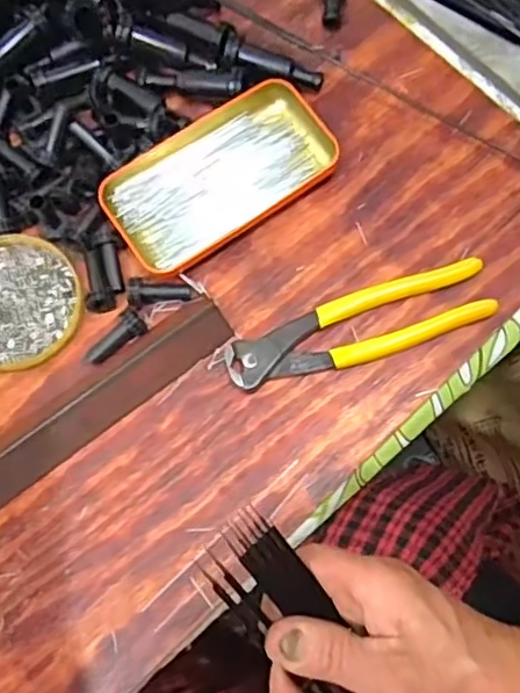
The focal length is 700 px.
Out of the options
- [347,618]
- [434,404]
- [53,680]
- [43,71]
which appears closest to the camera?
[347,618]

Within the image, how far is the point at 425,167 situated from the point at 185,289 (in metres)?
0.177

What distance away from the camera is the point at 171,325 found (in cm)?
43.4

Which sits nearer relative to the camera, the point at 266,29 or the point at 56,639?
the point at 56,639

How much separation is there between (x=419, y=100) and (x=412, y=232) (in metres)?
0.098

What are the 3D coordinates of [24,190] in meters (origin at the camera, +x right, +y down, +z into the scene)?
(-0.146, -0.098, 0.458)

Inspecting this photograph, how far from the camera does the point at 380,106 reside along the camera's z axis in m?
0.468

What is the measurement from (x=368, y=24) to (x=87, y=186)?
0.736ft

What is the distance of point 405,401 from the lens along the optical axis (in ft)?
1.362

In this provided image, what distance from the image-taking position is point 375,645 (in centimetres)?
30.1

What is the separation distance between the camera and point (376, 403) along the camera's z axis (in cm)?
41.4

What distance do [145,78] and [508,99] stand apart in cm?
25.2

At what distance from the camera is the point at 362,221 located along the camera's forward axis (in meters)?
0.447

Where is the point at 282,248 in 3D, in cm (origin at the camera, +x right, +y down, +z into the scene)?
(1.5, -6.2, 44.7)

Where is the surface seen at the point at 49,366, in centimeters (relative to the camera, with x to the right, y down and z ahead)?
(-12.6, 1.2, 43.7)

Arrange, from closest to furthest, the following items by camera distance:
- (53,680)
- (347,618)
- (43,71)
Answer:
(347,618), (53,680), (43,71)

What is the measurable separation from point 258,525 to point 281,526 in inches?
3.34

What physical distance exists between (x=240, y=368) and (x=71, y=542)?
138mm

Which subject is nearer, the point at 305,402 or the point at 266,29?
the point at 305,402

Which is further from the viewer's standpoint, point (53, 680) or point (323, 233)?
point (323, 233)

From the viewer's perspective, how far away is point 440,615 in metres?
0.299

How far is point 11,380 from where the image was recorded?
1.437 ft

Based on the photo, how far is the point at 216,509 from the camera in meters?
0.403
